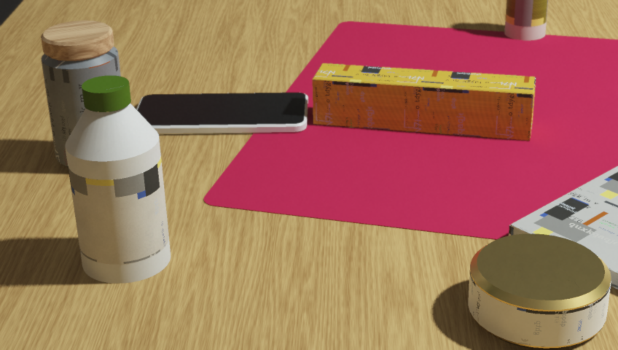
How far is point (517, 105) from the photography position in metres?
0.871

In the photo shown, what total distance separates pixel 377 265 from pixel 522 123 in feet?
0.761

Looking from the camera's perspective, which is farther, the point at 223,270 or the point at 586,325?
the point at 223,270

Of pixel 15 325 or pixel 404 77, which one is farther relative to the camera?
pixel 404 77

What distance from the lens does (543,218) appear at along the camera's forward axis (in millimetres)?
743

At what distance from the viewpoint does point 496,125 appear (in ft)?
2.898

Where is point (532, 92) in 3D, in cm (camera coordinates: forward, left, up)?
(86.5, -18.3, 6.8)

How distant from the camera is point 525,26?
3.585 feet

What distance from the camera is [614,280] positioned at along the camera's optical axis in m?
0.684

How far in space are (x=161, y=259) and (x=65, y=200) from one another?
136 millimetres

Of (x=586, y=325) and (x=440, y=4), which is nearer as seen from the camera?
(x=586, y=325)

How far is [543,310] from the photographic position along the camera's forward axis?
611 millimetres

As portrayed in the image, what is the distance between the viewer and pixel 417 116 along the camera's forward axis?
89.6 centimetres

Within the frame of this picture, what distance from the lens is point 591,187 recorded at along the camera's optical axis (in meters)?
0.782

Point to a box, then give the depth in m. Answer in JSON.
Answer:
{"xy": [424, 100], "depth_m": 0.889}

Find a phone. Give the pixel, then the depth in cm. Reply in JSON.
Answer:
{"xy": [225, 112], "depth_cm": 93.1}

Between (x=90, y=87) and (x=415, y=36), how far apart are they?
1.717ft

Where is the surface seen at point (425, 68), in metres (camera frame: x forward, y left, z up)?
(1.037, -0.114, 0.105)

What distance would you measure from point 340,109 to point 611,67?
29.5 cm
